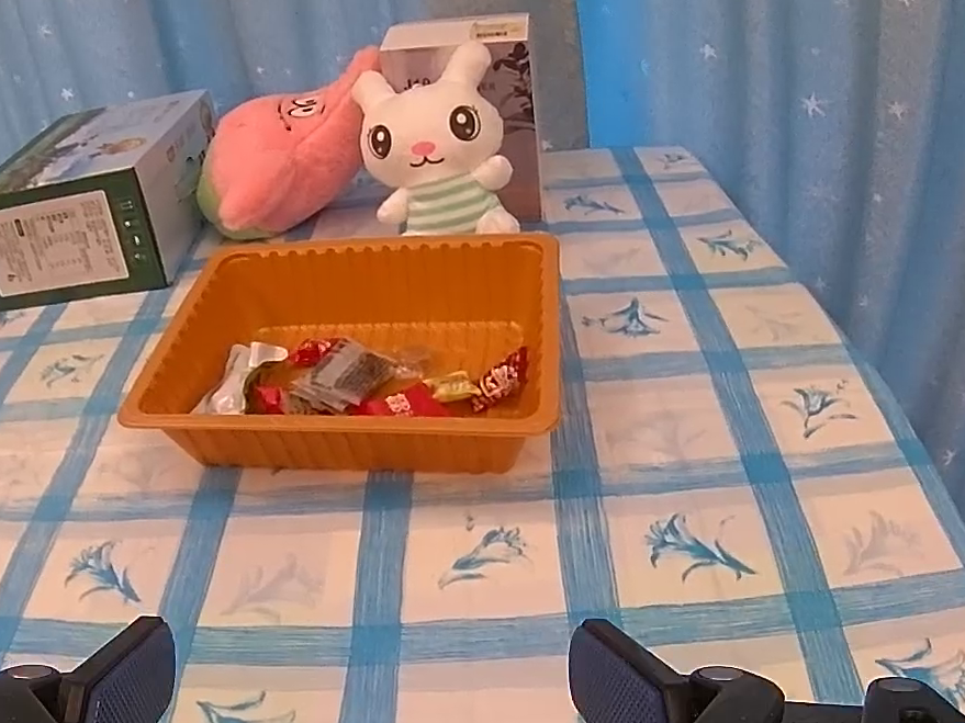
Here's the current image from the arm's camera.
Operator: A robot computes the horizontal offset from the white rabbit plush at (440, 150) to the pink plush at (280, 161) in image pixels, with x increasing rightward. Is that offset negative or positive?
Robot: negative
Operator: From the camera's perspective, is 'to the left of the pink plush at (280, 161)' a wrong description of where the white rabbit plush at (440, 150) is?
Robot: yes
